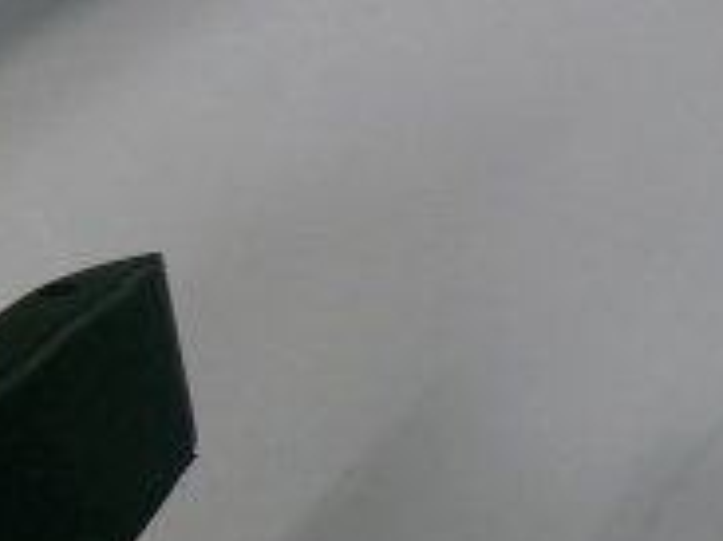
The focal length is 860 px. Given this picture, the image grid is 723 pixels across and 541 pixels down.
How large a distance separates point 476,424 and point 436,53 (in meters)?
0.078

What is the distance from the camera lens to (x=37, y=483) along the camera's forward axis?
0.077m

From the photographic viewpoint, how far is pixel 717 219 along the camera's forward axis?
14.0 centimetres

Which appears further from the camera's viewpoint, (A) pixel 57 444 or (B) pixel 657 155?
(B) pixel 657 155

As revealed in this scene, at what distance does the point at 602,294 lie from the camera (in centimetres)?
13.6

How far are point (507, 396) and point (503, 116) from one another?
56mm

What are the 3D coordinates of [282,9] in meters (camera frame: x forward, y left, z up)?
(0.183, 0.015, 0.053)

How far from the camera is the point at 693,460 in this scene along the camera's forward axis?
0.392 ft

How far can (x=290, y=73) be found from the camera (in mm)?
173

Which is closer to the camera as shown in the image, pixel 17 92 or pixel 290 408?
pixel 290 408

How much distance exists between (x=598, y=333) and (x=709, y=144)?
4.4 cm

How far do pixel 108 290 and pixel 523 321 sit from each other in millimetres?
70

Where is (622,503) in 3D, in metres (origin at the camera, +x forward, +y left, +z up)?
(0.118, -0.037, -0.034)

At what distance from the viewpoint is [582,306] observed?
136mm

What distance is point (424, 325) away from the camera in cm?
13.9

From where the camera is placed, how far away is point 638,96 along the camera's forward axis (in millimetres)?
156

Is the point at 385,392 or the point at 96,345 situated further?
the point at 385,392

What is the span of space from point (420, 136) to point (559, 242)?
0.034m

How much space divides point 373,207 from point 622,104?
0.050 meters

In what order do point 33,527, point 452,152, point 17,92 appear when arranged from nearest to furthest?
point 33,527
point 452,152
point 17,92

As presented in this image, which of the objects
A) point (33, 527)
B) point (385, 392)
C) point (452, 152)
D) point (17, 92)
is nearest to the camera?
point (33, 527)

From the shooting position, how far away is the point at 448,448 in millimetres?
128

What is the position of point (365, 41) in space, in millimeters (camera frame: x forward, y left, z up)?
(175, -2, 45)
